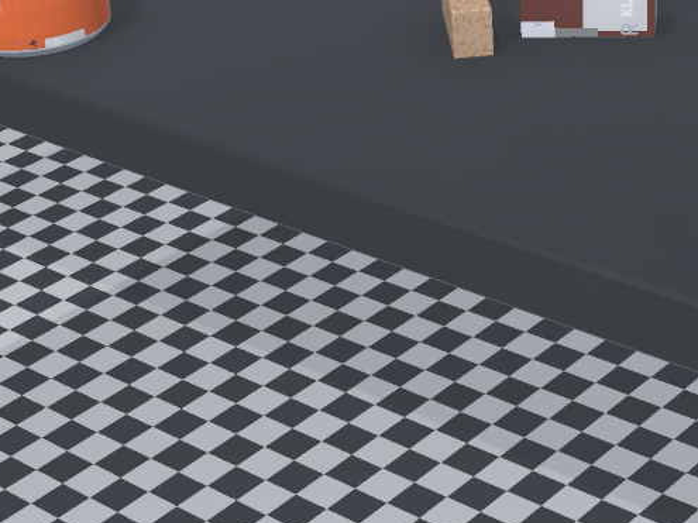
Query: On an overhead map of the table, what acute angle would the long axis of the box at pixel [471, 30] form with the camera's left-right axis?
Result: 87°
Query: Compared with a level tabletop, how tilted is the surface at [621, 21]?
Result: 90°
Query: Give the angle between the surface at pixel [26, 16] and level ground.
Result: 90°
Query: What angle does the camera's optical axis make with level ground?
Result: 29°
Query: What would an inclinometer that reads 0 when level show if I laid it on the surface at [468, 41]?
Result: 90°
